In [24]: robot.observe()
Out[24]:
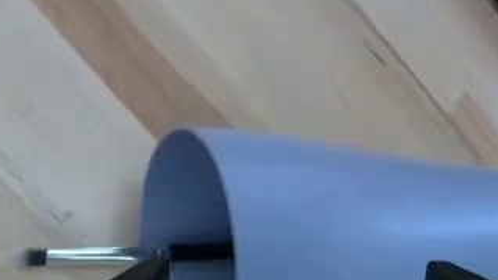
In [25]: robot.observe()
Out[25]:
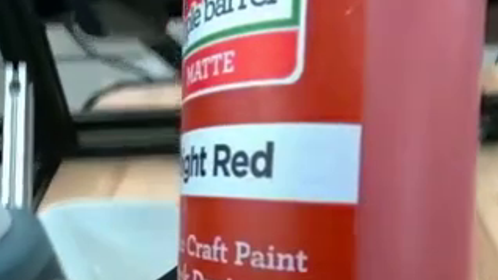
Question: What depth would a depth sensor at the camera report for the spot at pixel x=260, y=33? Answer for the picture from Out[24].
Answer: 23.3cm.

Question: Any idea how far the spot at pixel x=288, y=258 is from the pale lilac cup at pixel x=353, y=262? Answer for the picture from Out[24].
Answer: 2.1cm.

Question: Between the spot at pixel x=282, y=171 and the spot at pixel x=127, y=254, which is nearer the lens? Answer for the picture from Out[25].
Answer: The spot at pixel x=282, y=171.

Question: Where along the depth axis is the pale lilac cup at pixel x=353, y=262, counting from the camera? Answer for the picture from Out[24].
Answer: 13.3cm.

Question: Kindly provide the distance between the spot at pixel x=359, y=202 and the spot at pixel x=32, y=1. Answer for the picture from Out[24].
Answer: 14.0cm.

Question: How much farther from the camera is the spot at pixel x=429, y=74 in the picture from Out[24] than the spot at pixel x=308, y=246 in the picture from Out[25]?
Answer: 20.8cm.

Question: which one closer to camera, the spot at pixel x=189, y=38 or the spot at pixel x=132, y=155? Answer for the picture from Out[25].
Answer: The spot at pixel x=189, y=38.

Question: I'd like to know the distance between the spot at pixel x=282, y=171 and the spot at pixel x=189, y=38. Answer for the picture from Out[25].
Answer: 2.8cm.

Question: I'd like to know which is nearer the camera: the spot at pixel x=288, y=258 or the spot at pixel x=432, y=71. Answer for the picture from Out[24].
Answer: The spot at pixel x=288, y=258.

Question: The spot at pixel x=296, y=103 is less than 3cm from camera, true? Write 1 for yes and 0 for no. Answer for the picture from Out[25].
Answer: 0

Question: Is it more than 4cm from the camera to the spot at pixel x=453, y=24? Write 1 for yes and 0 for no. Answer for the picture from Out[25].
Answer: 1

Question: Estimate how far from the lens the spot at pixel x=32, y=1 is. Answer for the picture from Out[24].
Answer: 19.4cm.

